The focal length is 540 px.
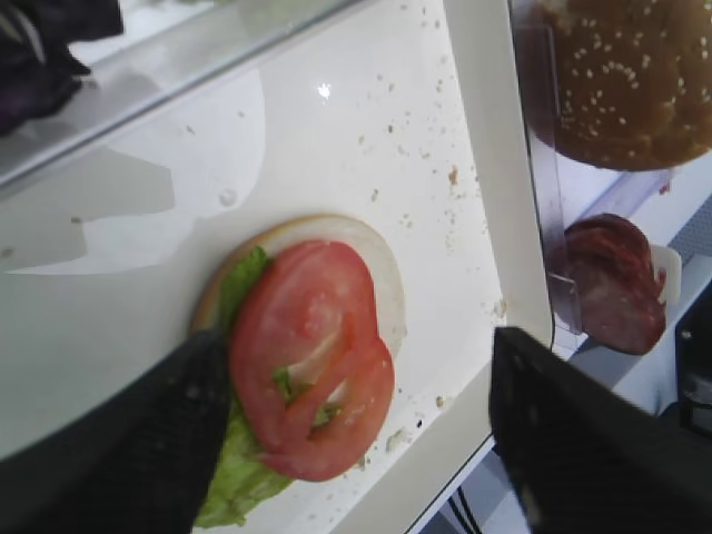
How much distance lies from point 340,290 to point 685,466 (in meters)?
0.128

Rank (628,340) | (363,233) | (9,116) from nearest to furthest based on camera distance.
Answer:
(9,116) → (363,233) → (628,340)

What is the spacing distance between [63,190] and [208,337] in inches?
2.74

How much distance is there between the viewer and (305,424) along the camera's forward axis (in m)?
0.186

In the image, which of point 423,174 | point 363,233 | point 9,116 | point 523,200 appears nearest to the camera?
point 9,116

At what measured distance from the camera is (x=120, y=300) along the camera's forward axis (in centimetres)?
16.6

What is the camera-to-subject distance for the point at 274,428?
0.178m

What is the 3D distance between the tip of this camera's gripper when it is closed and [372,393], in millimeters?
92

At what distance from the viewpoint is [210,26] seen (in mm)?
152

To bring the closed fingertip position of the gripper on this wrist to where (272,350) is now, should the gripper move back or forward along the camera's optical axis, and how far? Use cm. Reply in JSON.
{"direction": "forward", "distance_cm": 4.9}

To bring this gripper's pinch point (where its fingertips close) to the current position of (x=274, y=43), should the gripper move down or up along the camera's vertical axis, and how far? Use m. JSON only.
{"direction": "up", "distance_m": 0.075}

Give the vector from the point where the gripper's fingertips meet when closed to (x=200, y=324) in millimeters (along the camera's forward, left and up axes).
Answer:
(54, 51, 1)

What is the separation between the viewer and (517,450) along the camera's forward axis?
0.340 feet

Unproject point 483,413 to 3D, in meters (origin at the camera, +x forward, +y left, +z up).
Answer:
(0.294, -0.068, -0.092)

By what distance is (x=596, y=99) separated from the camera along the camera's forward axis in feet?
0.713

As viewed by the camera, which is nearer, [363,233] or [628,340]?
[363,233]

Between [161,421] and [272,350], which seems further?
[272,350]

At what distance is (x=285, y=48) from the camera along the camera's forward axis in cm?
17.8

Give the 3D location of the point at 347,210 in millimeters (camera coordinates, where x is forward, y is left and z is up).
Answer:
(213, 4, 12)

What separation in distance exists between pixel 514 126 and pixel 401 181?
5.5 cm

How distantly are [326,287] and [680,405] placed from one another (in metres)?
0.430

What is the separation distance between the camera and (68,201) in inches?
5.89

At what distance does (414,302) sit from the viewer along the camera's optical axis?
25.4cm

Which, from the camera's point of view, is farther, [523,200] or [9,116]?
[523,200]

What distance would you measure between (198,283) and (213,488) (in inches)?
2.55

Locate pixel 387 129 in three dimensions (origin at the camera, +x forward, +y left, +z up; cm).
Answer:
(21.5, -1.2, 4.4)

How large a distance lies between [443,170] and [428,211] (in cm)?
1.9
